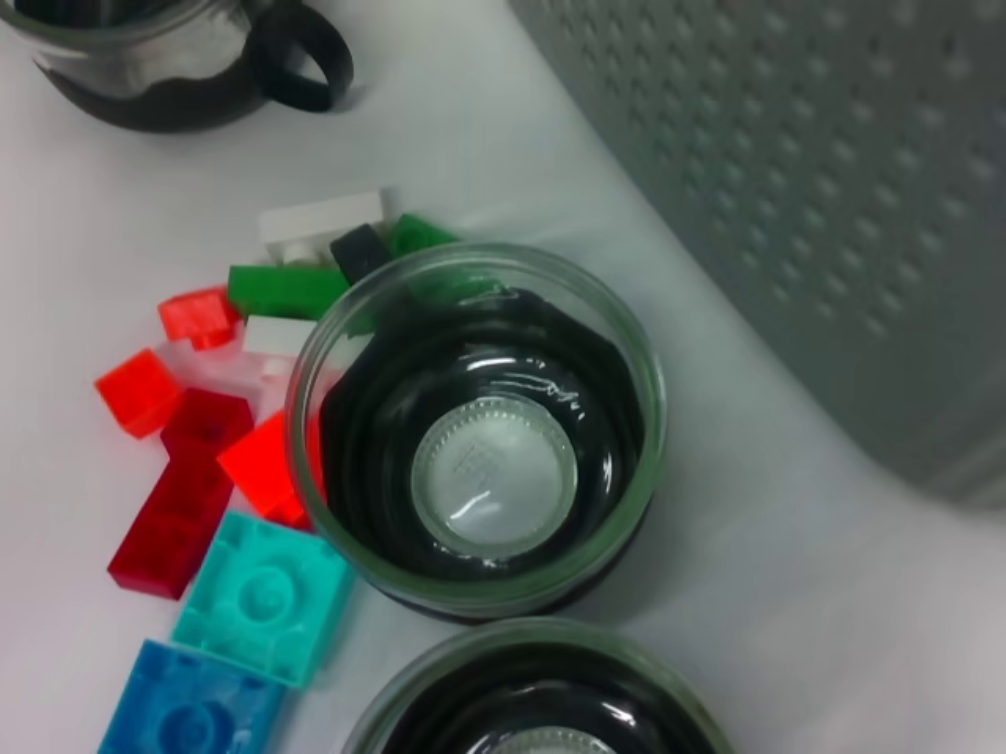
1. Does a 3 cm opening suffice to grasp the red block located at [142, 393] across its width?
Yes.
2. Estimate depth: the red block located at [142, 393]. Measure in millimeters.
233
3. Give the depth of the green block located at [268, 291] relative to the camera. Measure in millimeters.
239
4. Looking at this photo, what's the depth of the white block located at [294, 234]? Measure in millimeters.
244
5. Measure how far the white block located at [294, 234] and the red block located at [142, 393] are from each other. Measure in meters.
0.05
